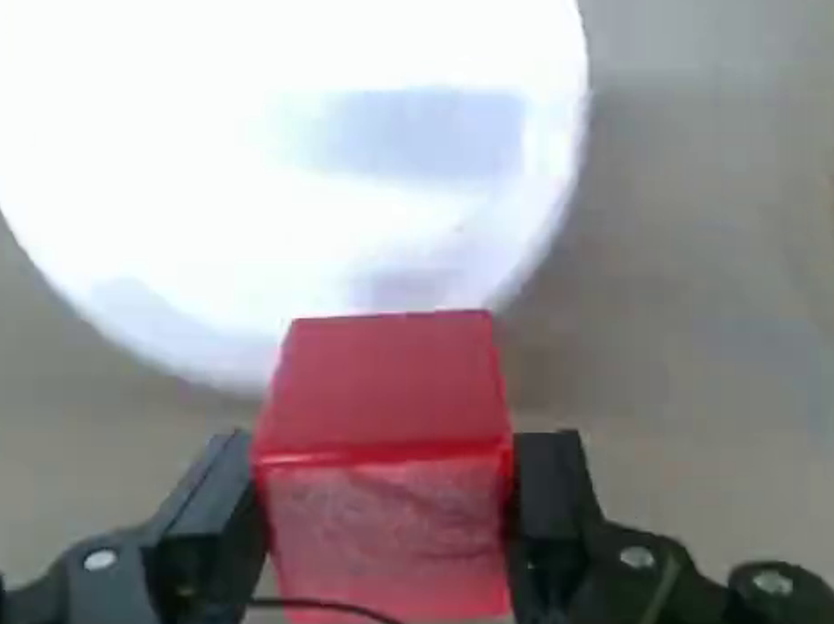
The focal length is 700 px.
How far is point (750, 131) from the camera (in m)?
0.22
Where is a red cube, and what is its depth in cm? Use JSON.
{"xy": [385, 446], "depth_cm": 11.7}
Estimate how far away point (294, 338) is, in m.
0.15
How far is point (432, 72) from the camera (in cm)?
21.2
